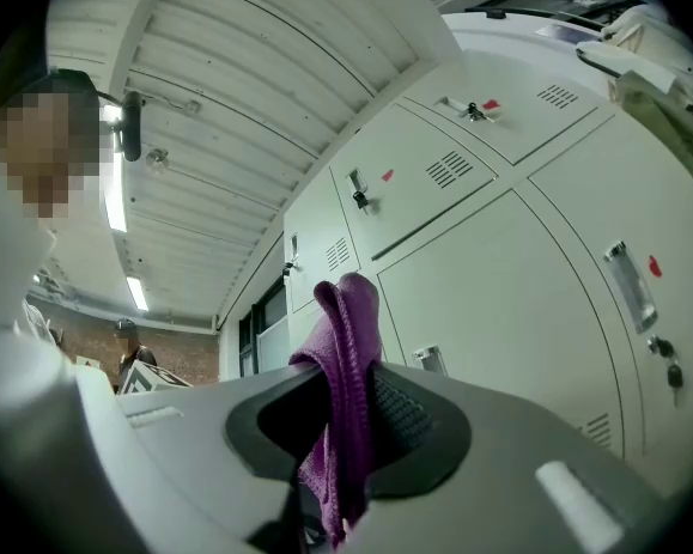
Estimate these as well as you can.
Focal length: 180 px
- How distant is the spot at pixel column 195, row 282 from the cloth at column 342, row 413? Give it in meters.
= 3.648
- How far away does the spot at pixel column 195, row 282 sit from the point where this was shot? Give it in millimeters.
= 2638
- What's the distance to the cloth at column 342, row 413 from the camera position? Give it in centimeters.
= 8.6
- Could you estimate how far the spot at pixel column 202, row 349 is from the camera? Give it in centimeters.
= 364.4
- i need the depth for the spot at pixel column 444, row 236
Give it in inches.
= 10.2
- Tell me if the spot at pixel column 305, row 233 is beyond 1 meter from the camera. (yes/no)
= No
